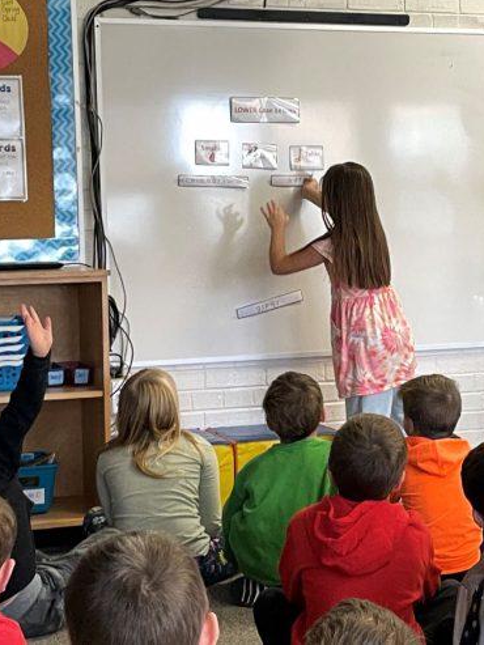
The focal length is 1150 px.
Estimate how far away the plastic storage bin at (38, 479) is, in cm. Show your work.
Edge pixels: (41, 451), (32, 514)
Physical size ≈ 22.8 cm
Size in the image = √((41 − 32)² + (514 − 451)²) = 64 px
Distance from the camera = focal length × physical size ÷ size in the image = 1150 × 22.8 ÷ 64 = 409.7 cm
